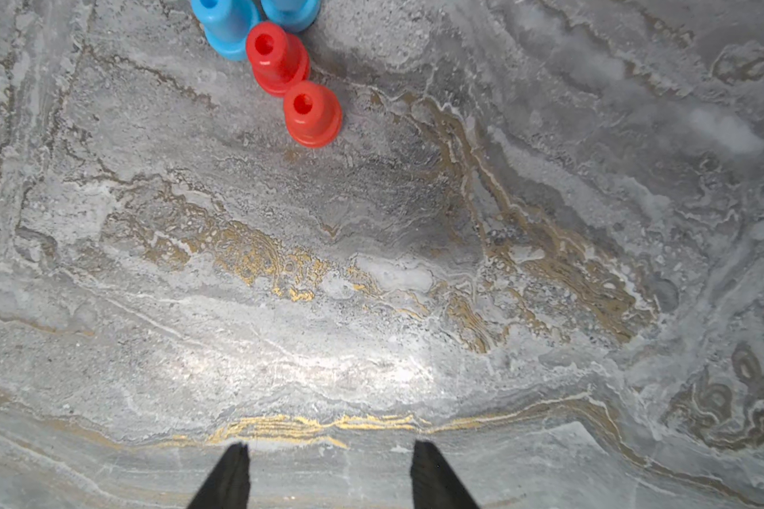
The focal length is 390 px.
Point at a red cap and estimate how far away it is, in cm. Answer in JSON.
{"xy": [276, 49], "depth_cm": 15.4}
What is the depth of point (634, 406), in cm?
18.9
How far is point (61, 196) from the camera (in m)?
0.207
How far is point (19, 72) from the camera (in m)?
0.202
